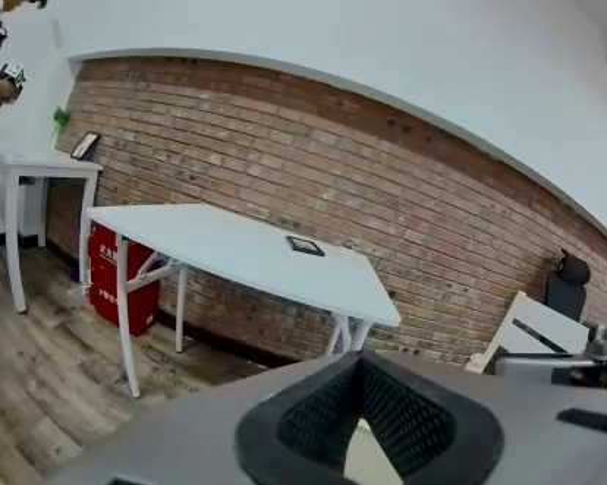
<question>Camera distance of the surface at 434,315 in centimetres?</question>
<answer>96.7 centimeters</answer>
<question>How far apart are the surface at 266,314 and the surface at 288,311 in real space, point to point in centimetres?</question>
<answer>11.5 centimeters</answer>
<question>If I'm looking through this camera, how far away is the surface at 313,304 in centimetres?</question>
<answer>41.2 centimeters</answer>
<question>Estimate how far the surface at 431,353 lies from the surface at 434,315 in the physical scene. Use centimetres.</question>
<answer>24.7 centimeters</answer>
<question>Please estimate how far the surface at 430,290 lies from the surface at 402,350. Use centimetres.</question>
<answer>36.8 centimeters</answer>
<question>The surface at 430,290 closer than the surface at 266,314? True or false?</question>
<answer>true</answer>
